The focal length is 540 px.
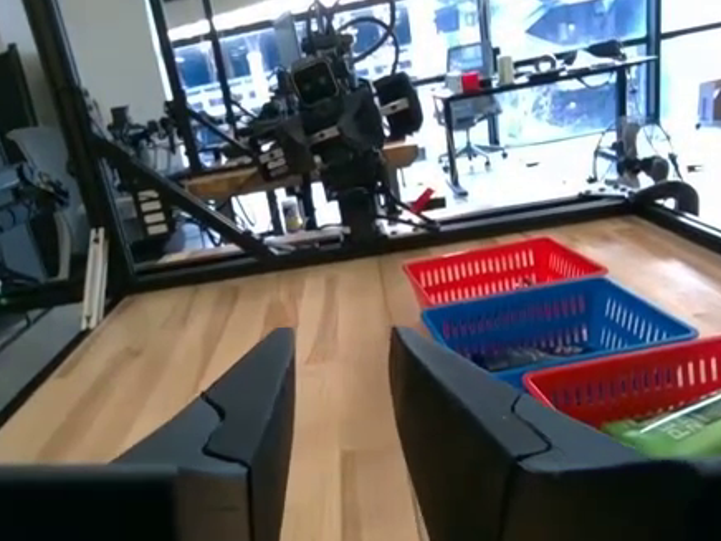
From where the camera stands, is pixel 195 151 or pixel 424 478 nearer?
pixel 424 478

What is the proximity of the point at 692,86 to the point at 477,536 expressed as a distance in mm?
4399

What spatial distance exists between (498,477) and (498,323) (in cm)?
39.5

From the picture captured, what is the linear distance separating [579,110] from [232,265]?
3615 millimetres

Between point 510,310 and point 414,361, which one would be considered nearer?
point 414,361

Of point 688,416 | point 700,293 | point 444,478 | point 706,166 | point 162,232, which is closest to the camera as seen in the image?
point 444,478

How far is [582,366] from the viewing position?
341 mm

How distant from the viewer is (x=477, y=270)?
565 mm

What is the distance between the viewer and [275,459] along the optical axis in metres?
0.07

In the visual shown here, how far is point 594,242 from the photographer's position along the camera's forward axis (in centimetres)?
68.9

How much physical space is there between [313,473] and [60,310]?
588 millimetres

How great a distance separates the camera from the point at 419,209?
0.84m

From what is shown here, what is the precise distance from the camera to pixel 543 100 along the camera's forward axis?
378.0 centimetres

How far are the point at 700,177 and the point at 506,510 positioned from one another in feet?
13.45

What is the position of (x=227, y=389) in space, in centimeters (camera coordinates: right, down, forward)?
(-2.0, 1.7, 7.7)

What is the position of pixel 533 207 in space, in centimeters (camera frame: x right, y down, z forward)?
(24.7, -9.1, 80.5)

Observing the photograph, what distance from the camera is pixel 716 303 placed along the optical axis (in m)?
0.51

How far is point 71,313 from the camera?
741 millimetres

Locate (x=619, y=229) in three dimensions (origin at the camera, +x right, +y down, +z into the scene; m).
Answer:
(0.326, -0.053, 0.718)

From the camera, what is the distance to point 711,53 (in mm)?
3651

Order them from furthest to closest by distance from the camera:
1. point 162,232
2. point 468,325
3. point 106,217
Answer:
point 162,232 > point 106,217 > point 468,325

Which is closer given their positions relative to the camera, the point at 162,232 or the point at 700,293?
the point at 700,293

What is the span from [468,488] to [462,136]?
13.120ft
